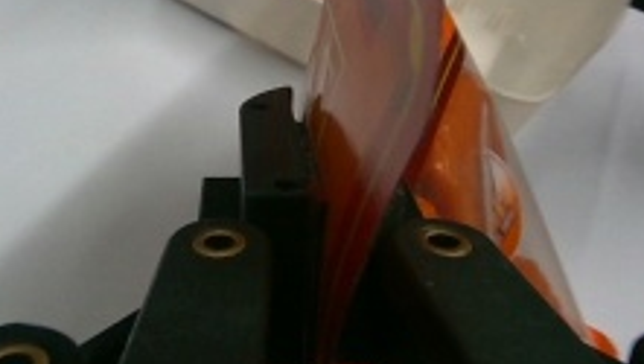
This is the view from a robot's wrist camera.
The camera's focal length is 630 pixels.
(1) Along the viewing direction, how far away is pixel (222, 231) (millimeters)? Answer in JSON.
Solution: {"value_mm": 75}
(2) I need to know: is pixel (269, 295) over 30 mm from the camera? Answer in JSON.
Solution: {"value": true}
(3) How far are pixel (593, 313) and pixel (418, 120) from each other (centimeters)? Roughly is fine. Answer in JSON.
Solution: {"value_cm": 26}
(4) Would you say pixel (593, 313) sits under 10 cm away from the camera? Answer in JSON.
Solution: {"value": false}
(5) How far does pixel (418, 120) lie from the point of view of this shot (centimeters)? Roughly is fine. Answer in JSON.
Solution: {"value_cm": 7}
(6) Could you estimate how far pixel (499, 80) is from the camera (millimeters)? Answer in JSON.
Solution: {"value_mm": 382}
